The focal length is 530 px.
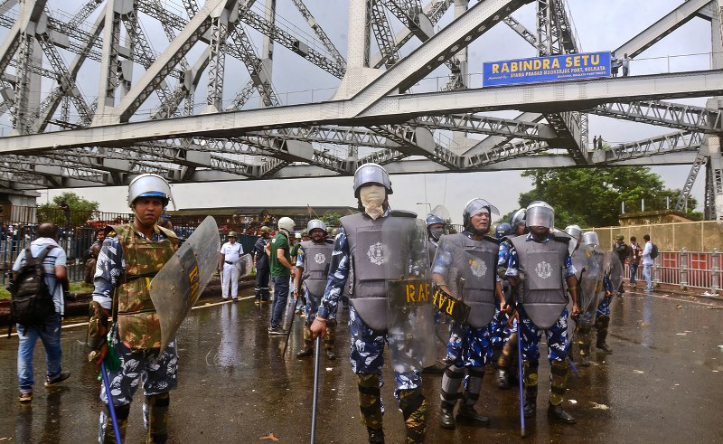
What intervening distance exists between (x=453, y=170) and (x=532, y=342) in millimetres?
26234

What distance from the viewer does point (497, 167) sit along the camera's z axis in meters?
30.4

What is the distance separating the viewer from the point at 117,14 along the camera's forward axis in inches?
1025

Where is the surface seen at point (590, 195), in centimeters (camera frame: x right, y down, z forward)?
(2044, -234, 4750)

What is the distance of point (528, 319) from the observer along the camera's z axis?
482 centimetres

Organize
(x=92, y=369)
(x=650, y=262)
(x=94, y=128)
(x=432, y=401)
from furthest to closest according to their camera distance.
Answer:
(x=94, y=128)
(x=650, y=262)
(x=92, y=369)
(x=432, y=401)

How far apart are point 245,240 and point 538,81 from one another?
12595 mm

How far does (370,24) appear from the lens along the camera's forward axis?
19938mm

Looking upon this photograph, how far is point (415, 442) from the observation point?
3.63 meters

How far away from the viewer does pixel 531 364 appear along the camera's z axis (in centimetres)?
482

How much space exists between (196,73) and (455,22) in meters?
17.5

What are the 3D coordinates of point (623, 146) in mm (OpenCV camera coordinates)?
(13858, -3973, 28203)

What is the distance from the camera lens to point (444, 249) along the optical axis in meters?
4.73

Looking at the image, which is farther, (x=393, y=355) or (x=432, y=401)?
(x=432, y=401)

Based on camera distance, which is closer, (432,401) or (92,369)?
(432,401)

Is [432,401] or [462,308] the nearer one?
[462,308]

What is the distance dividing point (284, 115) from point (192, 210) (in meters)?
47.7

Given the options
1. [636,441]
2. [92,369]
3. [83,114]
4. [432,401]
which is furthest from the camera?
[83,114]

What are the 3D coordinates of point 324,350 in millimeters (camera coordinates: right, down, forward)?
(-535, 1877, 7789)

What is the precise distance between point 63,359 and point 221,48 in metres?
18.1

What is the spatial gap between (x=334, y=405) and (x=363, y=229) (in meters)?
2.26

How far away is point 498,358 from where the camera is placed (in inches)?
251

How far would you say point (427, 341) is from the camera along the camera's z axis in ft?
12.1
